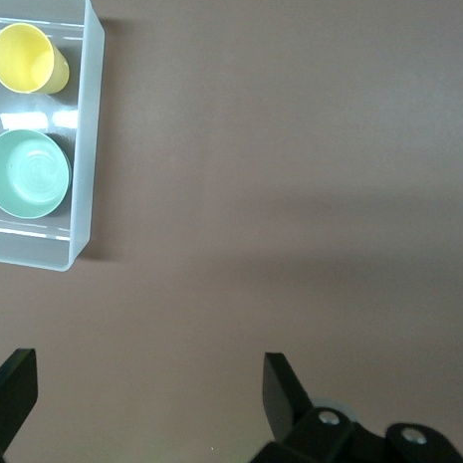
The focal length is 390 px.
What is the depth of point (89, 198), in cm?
53.8
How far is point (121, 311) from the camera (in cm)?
58.9
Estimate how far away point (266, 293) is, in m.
0.56
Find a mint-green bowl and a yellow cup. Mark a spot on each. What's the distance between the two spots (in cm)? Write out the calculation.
Mint-green bowl: pixel (25, 173), depth ≈ 55.8 cm
Yellow cup: pixel (28, 60), depth ≈ 51.3 cm
Offset across the image ≈ 14.7 cm
Depth offset = 55.8 − 51.3 = 4.5 cm
Straight-line distance = √(offset across the image² + depth offset²) = √(14.7² + 4.5²) = 15.4 cm
